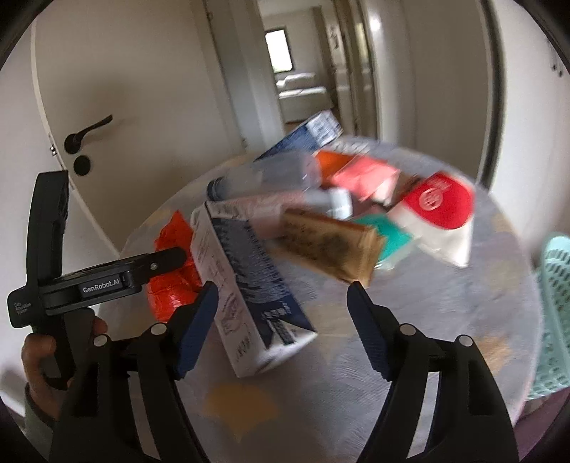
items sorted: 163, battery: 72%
> From the brown box @ column 327, row 246, how far is the spot at pixel column 191, row 190?
32.6 cm.
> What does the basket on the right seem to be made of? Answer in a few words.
Mint green plastic
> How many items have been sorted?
163 items have been sorted.
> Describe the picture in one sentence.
A pile of assorted packages and boxes sits on a grey surface between two black gripper jaws, with a mint basket at the right edge and a pale door behind.
> Could you estimate how far the brown box @ column 327, row 246 is from the camera?
16.4 cm.
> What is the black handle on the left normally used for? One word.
Opening
